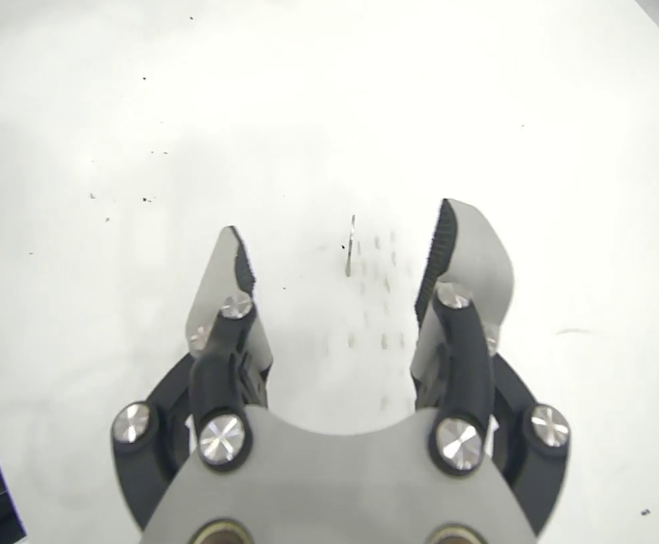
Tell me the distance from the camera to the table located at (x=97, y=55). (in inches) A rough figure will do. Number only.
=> 7
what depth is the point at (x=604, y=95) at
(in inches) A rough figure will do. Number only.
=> 9
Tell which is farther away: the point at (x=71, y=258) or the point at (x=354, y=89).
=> point at (x=354, y=89)
